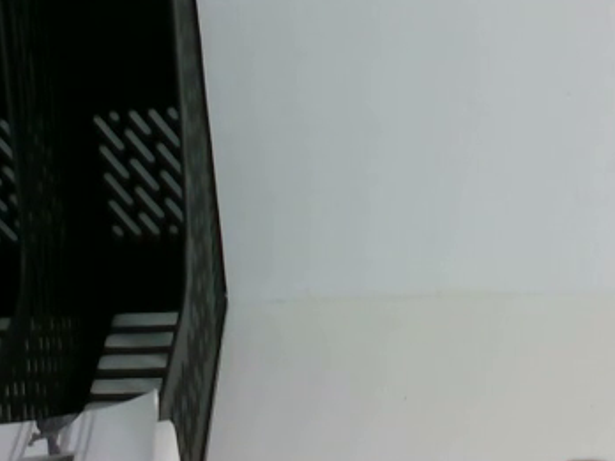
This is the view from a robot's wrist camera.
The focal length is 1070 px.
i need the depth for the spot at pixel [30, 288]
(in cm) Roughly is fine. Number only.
55
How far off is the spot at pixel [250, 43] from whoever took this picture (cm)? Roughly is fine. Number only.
64
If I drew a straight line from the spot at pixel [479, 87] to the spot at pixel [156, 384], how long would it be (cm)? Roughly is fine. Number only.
27
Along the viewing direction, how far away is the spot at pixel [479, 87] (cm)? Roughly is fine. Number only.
65
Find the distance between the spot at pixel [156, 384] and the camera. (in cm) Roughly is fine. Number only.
66
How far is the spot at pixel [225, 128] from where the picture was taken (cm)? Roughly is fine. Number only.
67
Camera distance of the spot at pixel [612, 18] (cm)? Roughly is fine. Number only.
63
